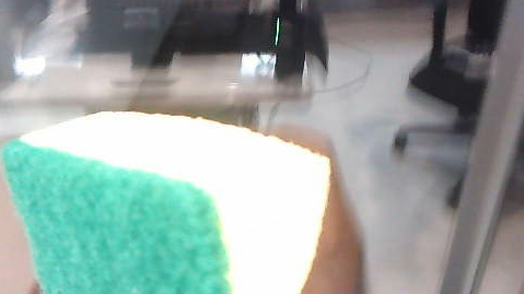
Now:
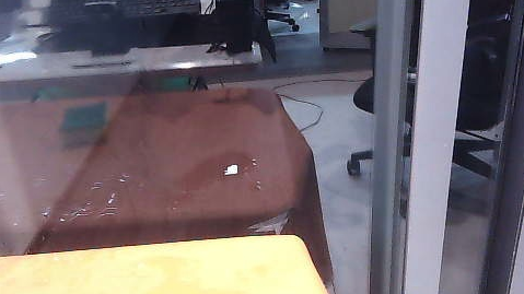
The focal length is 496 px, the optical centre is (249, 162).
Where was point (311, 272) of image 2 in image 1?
out of view
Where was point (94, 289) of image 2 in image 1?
out of view
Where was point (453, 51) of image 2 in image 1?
out of view
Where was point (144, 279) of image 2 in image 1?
out of view
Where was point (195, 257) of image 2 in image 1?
out of view
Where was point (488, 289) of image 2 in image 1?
out of view
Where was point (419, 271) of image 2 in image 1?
out of view
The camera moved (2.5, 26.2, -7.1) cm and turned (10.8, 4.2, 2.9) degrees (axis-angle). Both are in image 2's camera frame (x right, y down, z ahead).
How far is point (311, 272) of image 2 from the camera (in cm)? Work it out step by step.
Match in image 1: out of view, so can't triangulate
Depth by eye ≈ 46.0 cm
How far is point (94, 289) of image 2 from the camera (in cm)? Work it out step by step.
Match in image 1: out of view, so can't triangulate
Depth by eye ≈ 45.8 cm
